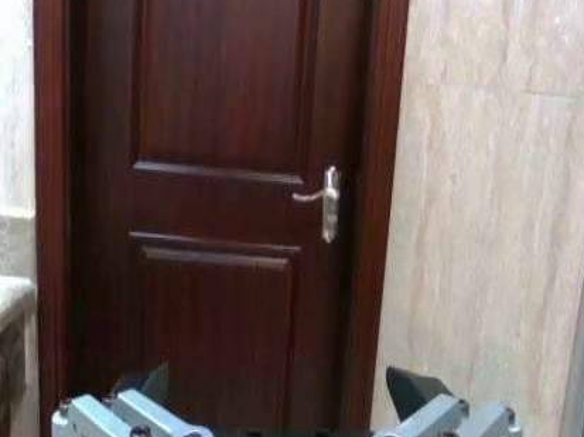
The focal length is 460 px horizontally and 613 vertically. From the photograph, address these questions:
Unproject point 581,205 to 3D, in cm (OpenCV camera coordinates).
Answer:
(67.5, -2.2, 113.0)

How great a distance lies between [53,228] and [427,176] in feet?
2.831

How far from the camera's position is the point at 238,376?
3.911 ft

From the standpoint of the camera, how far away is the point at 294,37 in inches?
43.91

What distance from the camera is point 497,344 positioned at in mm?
1144

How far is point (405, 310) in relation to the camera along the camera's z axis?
111.3 cm

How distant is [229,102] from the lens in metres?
1.116

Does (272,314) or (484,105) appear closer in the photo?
(484,105)

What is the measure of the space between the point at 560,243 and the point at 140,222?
1.013 meters

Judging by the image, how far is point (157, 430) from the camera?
0.427ft

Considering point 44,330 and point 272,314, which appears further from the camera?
point 272,314

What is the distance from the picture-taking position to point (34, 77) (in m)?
0.962

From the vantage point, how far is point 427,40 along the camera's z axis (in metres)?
1.055

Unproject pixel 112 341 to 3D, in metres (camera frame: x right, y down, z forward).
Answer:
(-0.468, 0.239, 1.149)

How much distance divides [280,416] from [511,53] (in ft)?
2.839

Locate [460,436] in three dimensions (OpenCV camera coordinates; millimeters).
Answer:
(48, 47, 134)

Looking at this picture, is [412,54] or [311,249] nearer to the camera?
[412,54]

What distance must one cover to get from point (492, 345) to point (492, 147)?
0.356 metres

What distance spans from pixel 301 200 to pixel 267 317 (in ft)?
0.797

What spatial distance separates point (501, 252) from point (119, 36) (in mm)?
987

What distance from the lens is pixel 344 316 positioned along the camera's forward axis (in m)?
1.145
